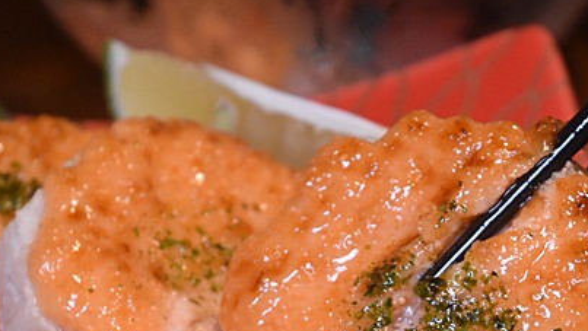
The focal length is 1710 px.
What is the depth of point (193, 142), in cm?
24.0
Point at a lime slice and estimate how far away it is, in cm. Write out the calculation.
Position in the image: (226, 102)
Opposite edges: (107, 70), (375, 137)
Size in the image = sqrt((375 - 107)^2 + (137 - 70)^2) = 276 px
True size: about 4.4 cm
Distance from the camera = focal length * true size / size in the image = 1710 * 4.4 / 276 = 27.3 cm
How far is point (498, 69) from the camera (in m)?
0.28
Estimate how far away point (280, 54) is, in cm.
31.7
